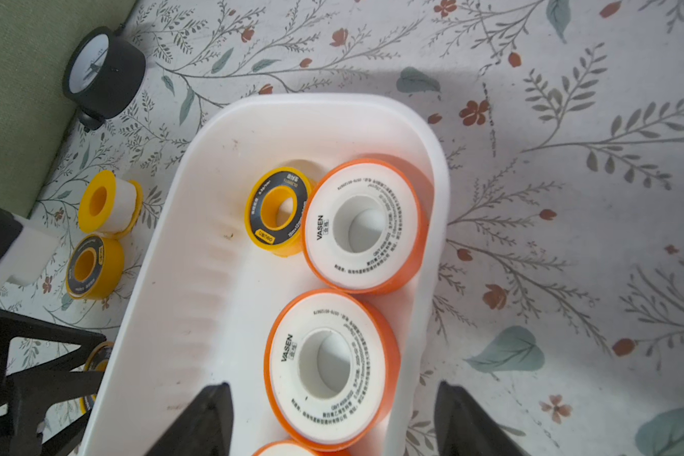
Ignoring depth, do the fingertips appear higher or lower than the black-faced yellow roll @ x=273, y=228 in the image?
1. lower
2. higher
1
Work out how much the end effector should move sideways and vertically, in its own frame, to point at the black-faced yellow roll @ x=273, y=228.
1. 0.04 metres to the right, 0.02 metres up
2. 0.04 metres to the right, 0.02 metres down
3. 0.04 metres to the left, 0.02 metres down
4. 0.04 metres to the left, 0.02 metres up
3
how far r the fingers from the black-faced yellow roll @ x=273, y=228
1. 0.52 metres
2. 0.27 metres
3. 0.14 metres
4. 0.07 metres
3
